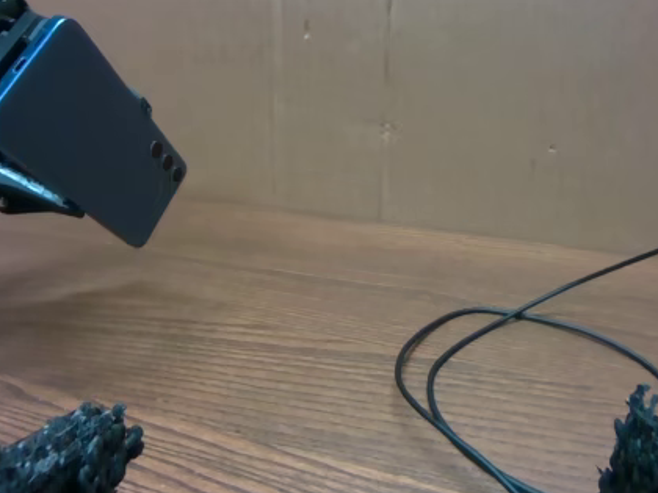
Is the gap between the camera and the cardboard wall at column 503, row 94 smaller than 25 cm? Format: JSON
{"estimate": false}

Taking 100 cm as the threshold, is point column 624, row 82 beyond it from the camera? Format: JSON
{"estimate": false}

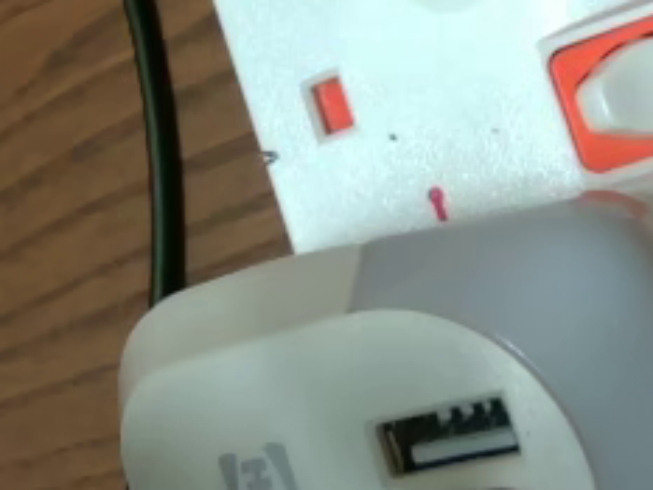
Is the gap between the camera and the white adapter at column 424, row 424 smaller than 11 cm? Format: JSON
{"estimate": true}

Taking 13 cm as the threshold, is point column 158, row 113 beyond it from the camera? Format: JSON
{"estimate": true}

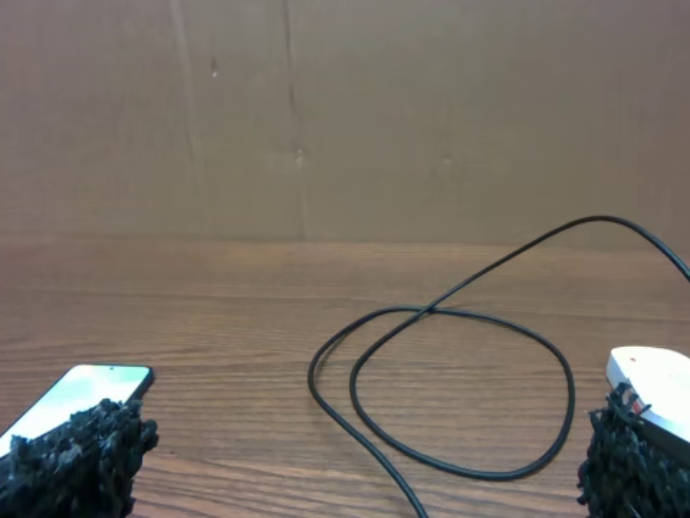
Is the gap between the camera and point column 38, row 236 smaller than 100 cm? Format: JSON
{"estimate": true}

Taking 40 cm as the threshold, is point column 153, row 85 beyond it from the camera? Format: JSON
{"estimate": true}

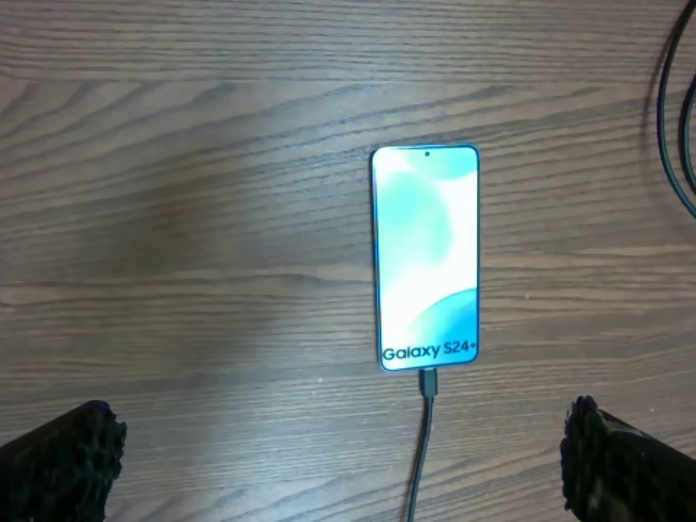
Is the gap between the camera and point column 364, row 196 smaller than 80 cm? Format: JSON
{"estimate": true}

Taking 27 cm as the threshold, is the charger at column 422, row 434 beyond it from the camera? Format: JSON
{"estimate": true}

